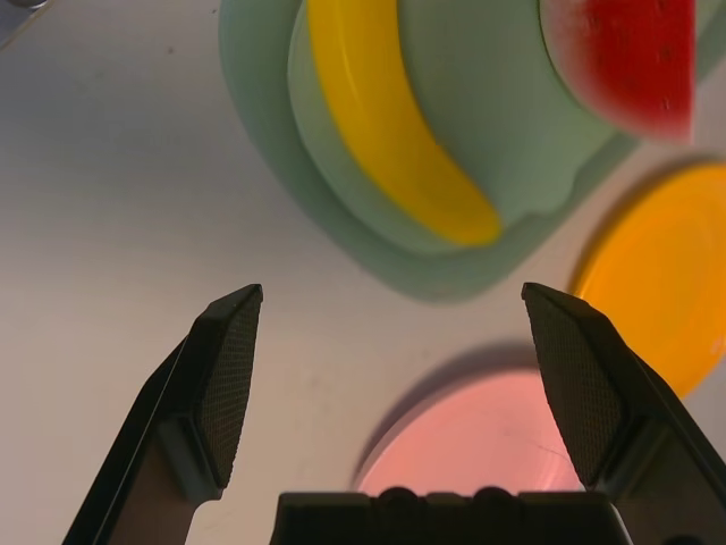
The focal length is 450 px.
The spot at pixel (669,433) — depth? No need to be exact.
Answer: 7 cm
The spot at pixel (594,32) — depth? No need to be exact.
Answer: 22 cm
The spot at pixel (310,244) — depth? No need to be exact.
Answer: 23 cm
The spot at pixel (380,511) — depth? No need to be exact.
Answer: 6 cm
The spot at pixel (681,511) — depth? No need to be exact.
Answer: 7 cm
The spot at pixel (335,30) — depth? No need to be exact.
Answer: 19 cm
